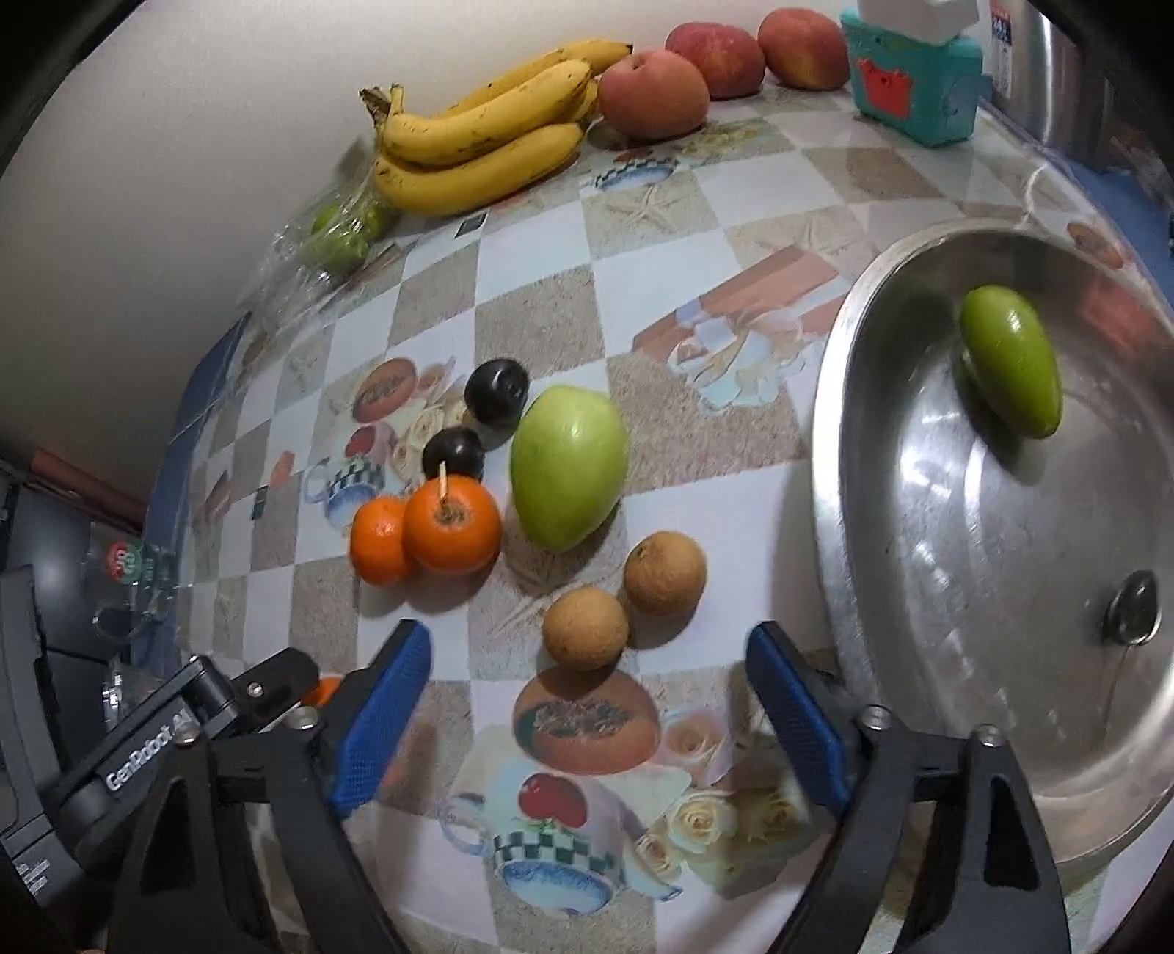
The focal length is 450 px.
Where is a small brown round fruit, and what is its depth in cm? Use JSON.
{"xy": [666, 564], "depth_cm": 12.2}
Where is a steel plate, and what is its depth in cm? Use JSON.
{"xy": [968, 548], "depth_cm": 10.4}
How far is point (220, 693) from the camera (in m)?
0.077
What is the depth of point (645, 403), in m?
0.164
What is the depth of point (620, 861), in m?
0.115
